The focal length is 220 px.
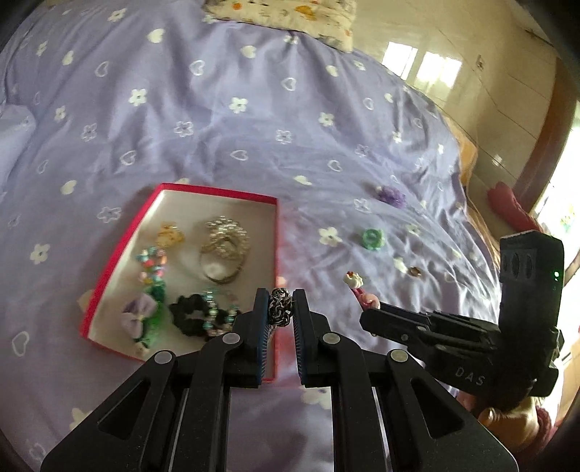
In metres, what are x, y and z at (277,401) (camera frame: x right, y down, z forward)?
(-0.002, 0.147, 0.165)

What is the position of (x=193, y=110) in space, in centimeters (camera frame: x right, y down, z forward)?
(-19.3, -28.7, 41.6)

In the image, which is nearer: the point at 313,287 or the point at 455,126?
the point at 313,287

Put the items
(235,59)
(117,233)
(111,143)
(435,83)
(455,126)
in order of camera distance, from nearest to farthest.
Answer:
(117,233) < (111,143) < (235,59) < (455,126) < (435,83)

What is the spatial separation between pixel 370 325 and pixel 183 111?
51.9 cm

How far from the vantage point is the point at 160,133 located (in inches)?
15.48

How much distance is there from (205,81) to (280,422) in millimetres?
586

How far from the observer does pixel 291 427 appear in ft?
0.466

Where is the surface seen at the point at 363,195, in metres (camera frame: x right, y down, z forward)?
(0.199, -0.104, 0.498)

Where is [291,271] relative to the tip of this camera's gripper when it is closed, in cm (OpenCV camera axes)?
(1.6, 0.9, 17.8)

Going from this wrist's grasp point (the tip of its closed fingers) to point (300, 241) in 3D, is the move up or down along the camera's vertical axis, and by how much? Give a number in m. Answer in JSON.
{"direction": "up", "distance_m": 0.030}

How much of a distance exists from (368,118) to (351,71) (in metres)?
0.157

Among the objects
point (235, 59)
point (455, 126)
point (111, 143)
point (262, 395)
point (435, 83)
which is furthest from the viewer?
point (435, 83)

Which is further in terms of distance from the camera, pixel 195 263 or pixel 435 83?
pixel 435 83

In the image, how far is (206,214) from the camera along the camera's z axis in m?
0.347

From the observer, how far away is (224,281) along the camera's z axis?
266mm

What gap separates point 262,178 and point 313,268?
8.30 inches

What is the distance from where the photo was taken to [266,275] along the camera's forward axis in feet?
0.951

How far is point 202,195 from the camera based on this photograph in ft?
1.205

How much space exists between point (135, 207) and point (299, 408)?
1.188 ft

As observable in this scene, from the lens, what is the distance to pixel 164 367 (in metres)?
0.061

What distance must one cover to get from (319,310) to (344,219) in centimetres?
20.0

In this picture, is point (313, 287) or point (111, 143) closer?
point (313, 287)

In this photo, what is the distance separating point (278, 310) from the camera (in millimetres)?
113

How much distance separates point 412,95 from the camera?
1.995ft

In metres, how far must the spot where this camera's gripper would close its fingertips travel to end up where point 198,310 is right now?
0.131

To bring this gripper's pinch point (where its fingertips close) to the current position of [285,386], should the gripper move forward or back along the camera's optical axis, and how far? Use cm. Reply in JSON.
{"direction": "forward", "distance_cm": 6.1}
